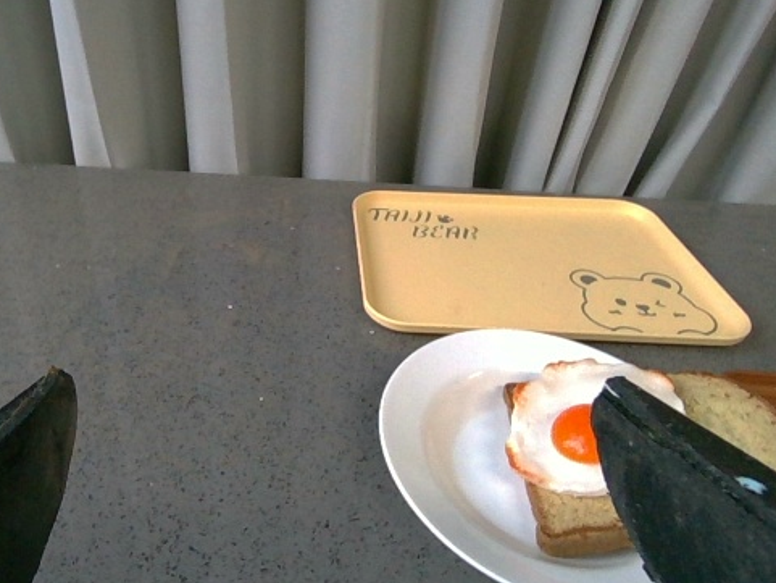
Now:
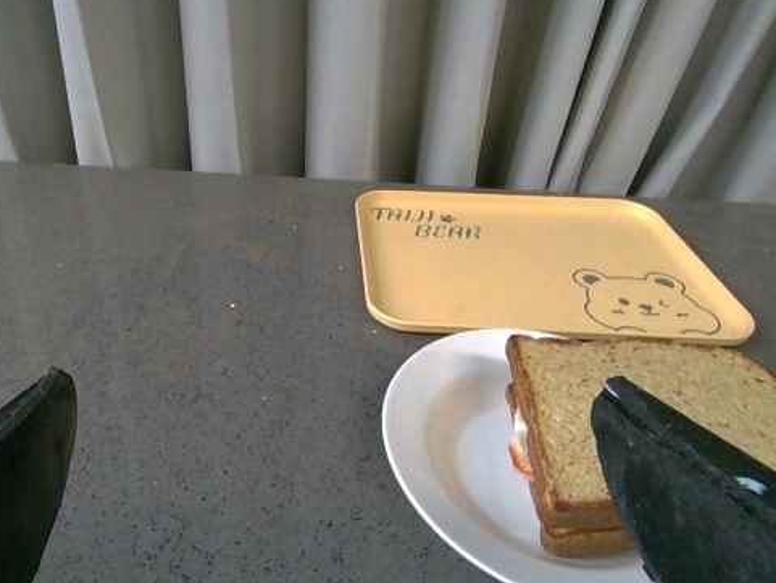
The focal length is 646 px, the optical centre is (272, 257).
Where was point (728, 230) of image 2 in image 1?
[724, 230]
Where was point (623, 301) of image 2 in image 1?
[620, 301]
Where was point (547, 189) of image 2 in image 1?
[545, 189]
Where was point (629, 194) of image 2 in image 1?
[627, 194]
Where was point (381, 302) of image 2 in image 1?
[378, 303]
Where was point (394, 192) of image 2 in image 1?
[391, 193]
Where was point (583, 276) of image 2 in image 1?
[580, 277]
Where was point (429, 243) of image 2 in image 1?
[427, 243]
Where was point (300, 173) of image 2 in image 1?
[298, 174]
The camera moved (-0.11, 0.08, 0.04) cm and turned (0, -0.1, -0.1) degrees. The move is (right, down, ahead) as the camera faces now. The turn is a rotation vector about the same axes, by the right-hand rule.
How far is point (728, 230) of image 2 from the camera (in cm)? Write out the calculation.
Match in image 1: (724, 230)
Lens distortion: small
With the camera's turn undone = (724, 230) rotated by (0, 0.1, 0.1) degrees = (726, 231)
Parallax in x = 726 - 728 = -2 px, too small to triangulate
Estimated depth ~ 63.9 cm
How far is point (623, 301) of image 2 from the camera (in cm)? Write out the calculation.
Match in image 1: (620, 301)
Lens distortion: small
With the camera's turn undone = (620, 301) rotated by (0, 0.1, 0.1) degrees = (621, 302)
Parallax in x = 621 - 623 = -2 px, too small to triangulate
Estimated depth ~ 53.4 cm
